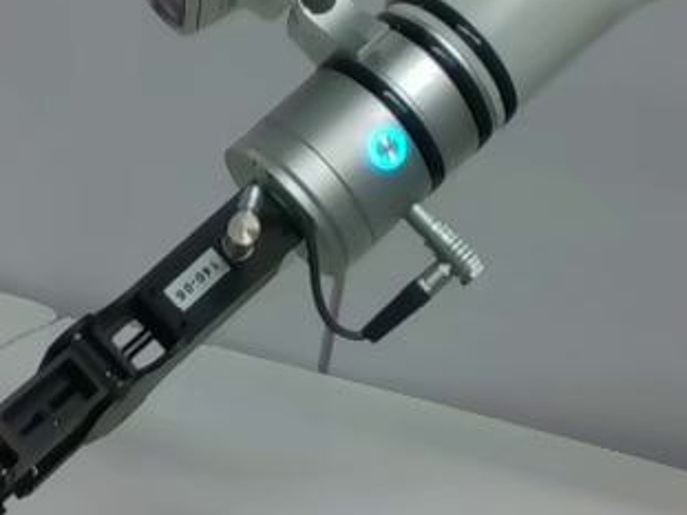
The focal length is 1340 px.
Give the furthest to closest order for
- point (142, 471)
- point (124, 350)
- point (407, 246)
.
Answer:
point (407, 246)
point (142, 471)
point (124, 350)

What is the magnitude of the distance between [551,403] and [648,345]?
0.07m

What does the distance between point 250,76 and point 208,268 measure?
37.9cm

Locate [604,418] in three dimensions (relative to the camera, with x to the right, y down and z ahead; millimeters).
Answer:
(156, 97, 843)

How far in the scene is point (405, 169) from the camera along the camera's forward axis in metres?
0.49

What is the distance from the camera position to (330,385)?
2.790ft

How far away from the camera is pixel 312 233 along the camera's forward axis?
486 mm

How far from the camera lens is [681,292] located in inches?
32.29

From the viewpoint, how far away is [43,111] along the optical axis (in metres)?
0.89

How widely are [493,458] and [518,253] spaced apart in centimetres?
13.1

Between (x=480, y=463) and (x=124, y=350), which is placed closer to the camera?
(x=124, y=350)

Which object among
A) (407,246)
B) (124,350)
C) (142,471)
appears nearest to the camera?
(124,350)

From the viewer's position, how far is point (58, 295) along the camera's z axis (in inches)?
35.95

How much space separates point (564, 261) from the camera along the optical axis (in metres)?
0.83

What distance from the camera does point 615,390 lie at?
839 millimetres

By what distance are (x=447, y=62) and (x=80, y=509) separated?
0.889 feet

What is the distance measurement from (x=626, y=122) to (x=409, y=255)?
0.15 meters

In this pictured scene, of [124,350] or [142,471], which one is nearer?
[124,350]

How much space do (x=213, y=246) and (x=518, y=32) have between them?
0.14 metres

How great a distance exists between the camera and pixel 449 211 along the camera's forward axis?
33.11 inches

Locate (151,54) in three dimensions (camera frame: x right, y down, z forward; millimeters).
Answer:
(-124, -132, 862)

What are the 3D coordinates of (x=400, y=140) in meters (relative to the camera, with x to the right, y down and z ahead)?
(0.021, -0.042, 0.489)

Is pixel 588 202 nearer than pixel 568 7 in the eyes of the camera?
No
